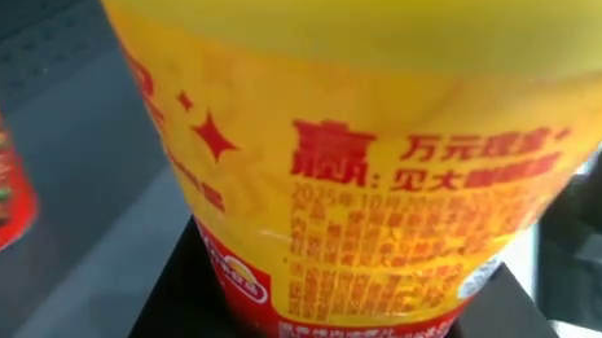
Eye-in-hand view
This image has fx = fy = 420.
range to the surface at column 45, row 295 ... 9.2 in
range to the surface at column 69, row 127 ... 13.6 in
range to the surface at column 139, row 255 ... 10.4 in
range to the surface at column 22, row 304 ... 9.0 in
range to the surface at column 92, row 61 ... 16.7 in
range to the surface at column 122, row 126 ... 14.0 in
